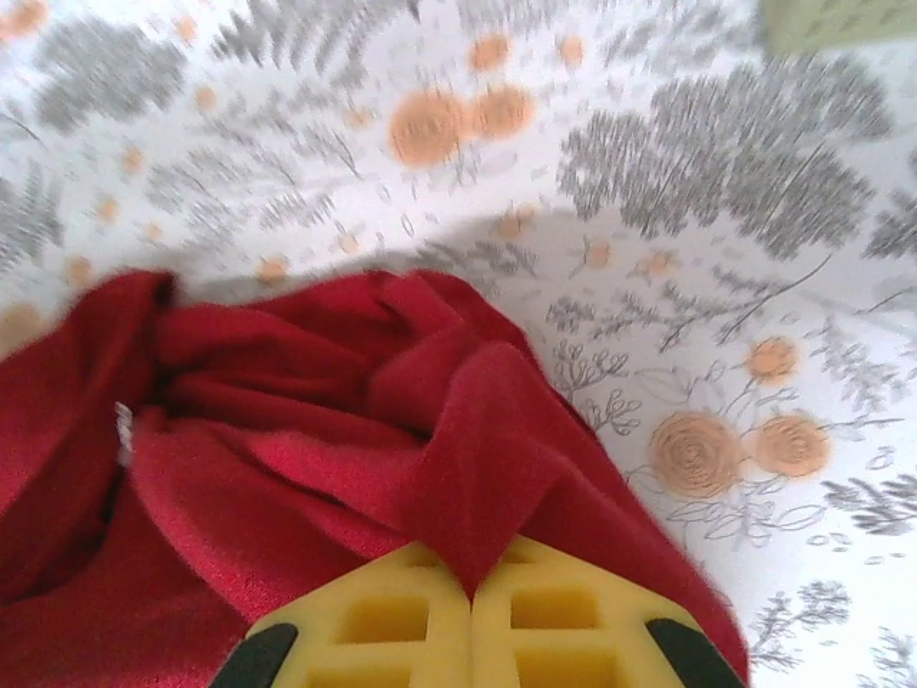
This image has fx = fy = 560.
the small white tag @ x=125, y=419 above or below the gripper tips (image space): above
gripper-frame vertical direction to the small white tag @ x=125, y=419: down
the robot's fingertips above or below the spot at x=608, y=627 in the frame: above
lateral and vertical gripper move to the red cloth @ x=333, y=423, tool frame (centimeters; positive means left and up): (5, -6)
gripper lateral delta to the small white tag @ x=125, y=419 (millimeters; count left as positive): 166
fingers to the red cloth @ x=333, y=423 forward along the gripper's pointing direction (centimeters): 13
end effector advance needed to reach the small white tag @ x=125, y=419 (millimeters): 164
